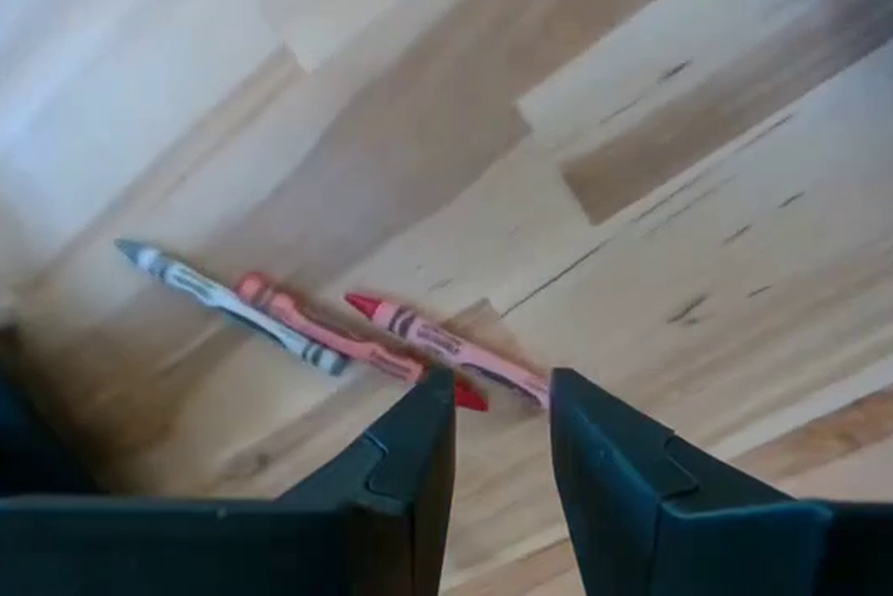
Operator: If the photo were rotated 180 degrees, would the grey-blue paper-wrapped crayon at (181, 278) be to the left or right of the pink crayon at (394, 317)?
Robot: Right.
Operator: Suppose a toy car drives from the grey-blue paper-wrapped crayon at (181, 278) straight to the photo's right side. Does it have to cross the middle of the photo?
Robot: Yes.
